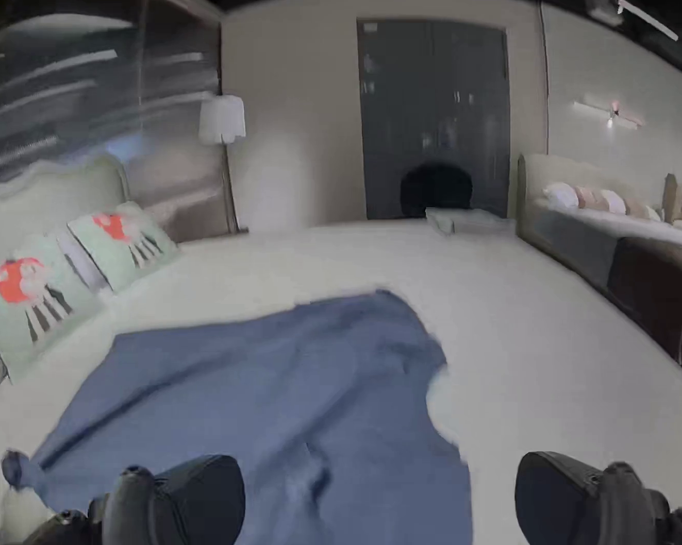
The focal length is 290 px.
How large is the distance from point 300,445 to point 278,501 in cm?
6.8

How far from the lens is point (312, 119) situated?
261.8 centimetres

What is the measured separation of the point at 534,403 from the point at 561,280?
46.0 cm

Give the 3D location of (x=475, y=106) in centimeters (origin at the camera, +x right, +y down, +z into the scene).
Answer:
(121.3, -166.8, 238.8)

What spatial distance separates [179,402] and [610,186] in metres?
3.642

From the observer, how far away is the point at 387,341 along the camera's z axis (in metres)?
0.416

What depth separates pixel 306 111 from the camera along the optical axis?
2592mm

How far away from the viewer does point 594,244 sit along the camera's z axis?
141.7 cm

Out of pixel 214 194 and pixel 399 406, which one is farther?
pixel 214 194

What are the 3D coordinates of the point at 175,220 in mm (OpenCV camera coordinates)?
(-1282, -435, 2062)

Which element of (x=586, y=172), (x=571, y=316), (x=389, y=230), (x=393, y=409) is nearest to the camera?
(x=393, y=409)

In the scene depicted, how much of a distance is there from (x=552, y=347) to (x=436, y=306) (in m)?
0.223

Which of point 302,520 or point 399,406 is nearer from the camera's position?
point 302,520

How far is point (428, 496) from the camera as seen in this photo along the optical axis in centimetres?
19.5

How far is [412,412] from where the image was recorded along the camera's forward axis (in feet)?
0.959

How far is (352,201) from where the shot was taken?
2.858 metres

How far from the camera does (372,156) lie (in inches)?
106.11

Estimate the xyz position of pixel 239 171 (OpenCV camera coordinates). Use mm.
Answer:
(-1043, -1049, 2835)

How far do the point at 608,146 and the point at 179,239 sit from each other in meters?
4.317

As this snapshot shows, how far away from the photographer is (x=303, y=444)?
26.9cm

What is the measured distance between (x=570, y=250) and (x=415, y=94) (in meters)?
1.955

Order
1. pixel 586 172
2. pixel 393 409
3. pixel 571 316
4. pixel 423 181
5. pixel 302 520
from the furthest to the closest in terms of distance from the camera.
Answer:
pixel 586 172 > pixel 423 181 > pixel 571 316 > pixel 393 409 > pixel 302 520

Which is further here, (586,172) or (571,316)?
(586,172)
